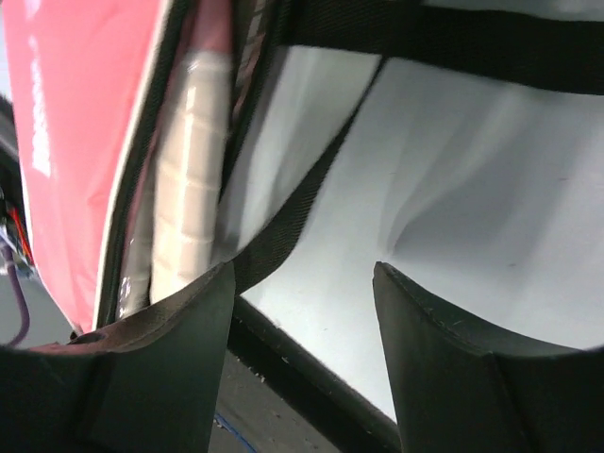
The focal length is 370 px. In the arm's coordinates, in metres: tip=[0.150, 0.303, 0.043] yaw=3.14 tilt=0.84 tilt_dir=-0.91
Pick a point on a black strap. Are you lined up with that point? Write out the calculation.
Black strap: pixel (557, 56)
Going straight down, the gripper lands at: (337, 252)
Error right in the picture ≈ 0.076 m
Error up in the picture ≈ 0.076 m
Picture right, in the arm's axes = (cos(yaw), sin(yaw)) = (cos(3.14), sin(3.14)) = (-1.000, 0.002)
Picture up, in the arm's axes = (-sin(yaw), cos(yaw)) = (-0.002, -1.000)
Move = error right × picture right + error up × picture up = 0.076 × (-1.000, 0.002) + 0.076 × (-0.002, -1.000) = (-0.076, -0.076) m
Target = tip + move = (0.150, 0.303) + (-0.076, -0.076) = (0.074, 0.227) m
Distance to move = √((-0.076)² + (-0.076)²) = 0.107 m
Lined up (within 0.02 m)? 0.107 ≥ 0.02, so no
